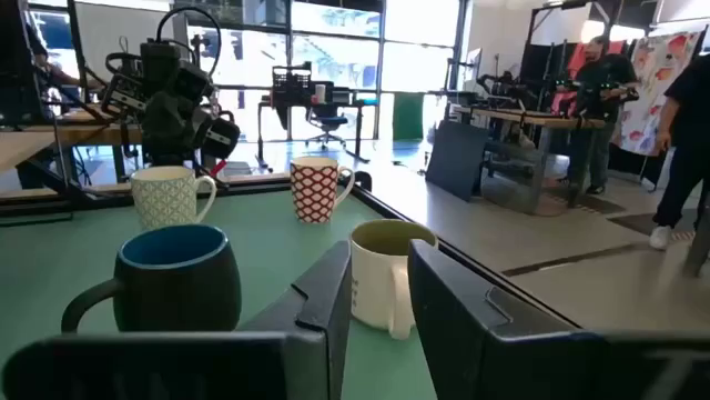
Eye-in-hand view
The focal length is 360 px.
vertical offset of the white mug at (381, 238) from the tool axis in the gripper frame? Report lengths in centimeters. 13 cm down
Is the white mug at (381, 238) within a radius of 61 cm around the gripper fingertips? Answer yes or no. yes
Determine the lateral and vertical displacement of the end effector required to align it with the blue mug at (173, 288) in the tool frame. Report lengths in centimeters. 14 cm left, then 9 cm down
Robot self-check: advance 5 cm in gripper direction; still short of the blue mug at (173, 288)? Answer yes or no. yes
